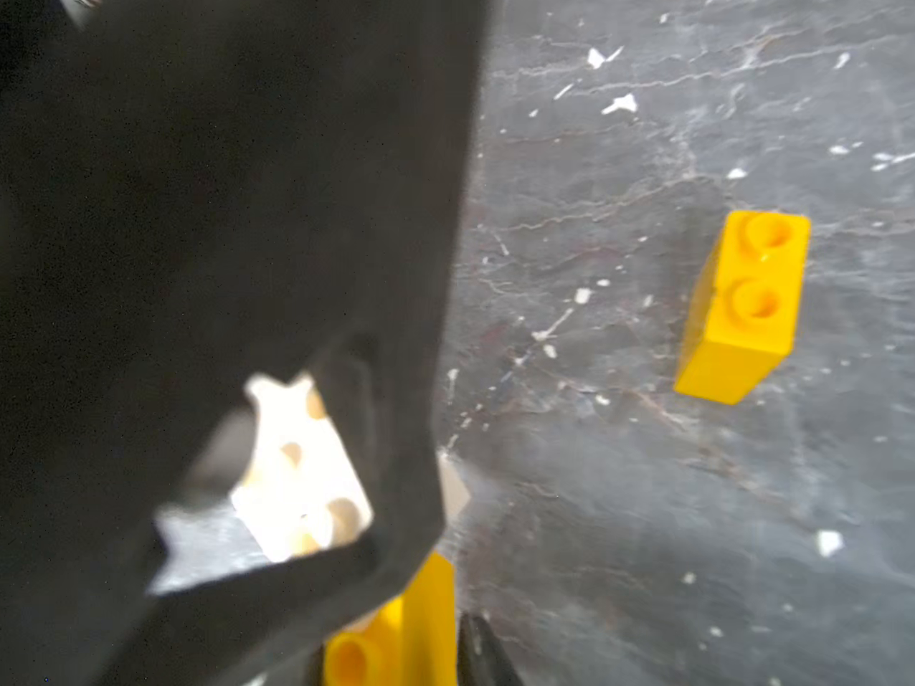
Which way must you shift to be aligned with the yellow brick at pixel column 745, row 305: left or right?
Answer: right
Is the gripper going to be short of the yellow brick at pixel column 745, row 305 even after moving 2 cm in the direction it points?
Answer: yes
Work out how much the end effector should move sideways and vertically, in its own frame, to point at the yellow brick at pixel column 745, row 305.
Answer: right by 7.4 cm, then up by 5.2 cm
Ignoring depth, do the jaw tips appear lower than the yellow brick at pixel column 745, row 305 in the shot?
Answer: yes
